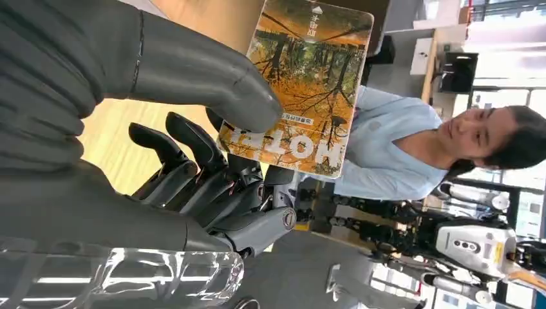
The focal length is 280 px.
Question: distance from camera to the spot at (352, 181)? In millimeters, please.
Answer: 1026

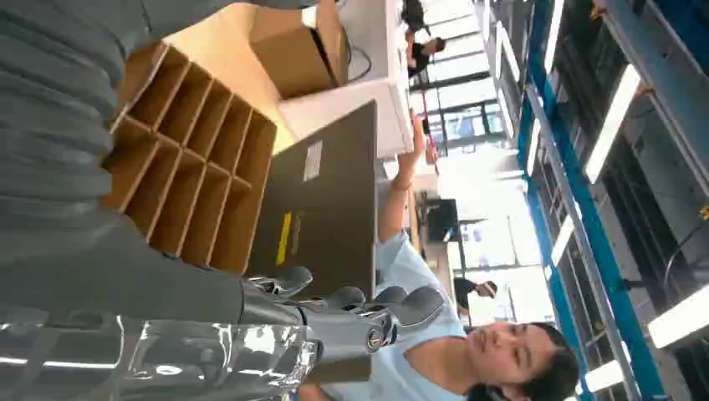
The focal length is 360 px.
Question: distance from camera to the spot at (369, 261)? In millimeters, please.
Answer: 384

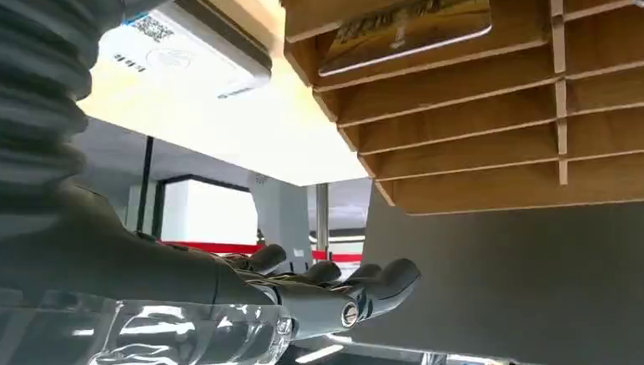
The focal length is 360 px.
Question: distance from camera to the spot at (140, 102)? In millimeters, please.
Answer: 381

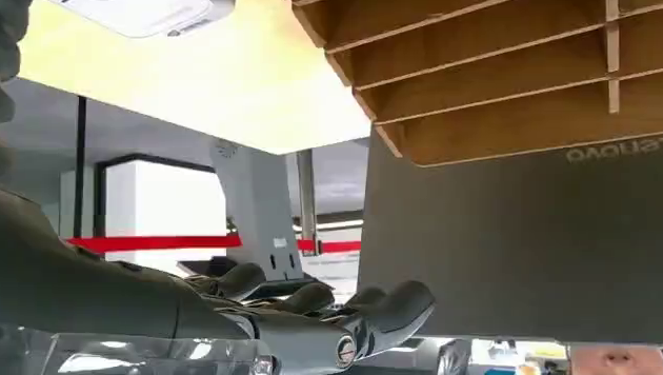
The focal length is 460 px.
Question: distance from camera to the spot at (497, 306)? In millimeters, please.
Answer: 295

